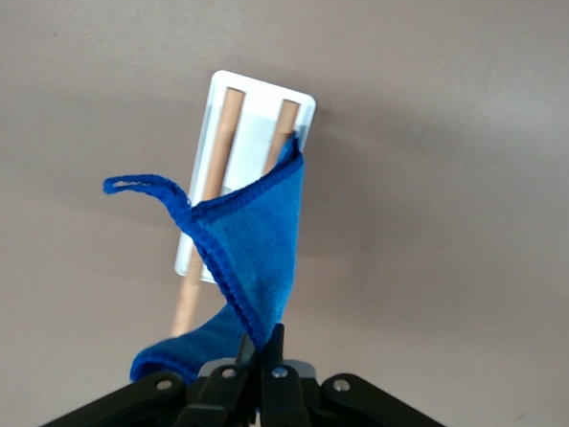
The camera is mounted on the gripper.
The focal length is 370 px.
Q: Which is closer to where the photo was taken from, the spot at (x=417, y=360) or the spot at (x=96, y=143)? Answer in JSON.
A: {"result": "spot at (x=96, y=143)"}
Q: which of the spot at (x=213, y=37) and the spot at (x=366, y=408) does the camera see from farther away
Answer in JSON.
A: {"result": "spot at (x=213, y=37)"}
Q: distance camera the spot at (x=24, y=76)
(in inches) No need to be exact. Answer in JSON.
A: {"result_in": 15}
